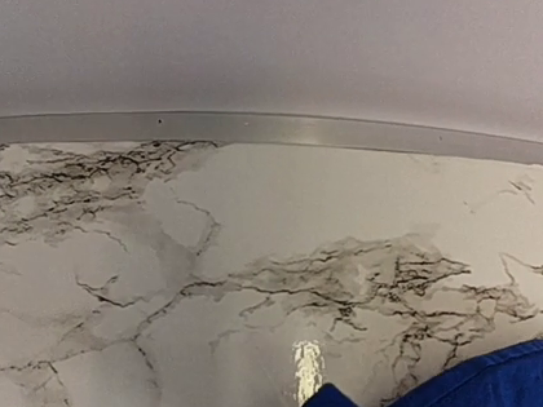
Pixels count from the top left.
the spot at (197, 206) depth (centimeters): 20.4
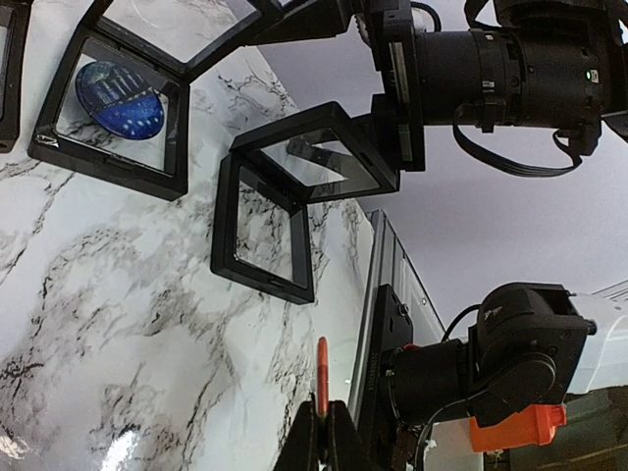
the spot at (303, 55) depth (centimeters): 30.4
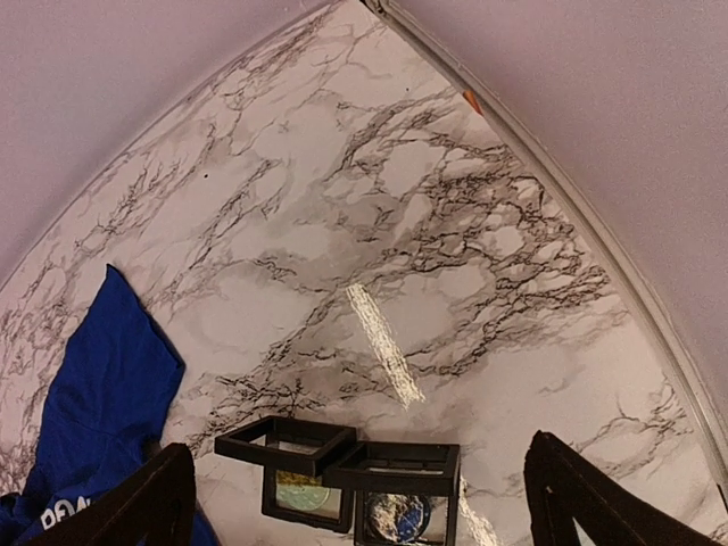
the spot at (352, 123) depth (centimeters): 33.5
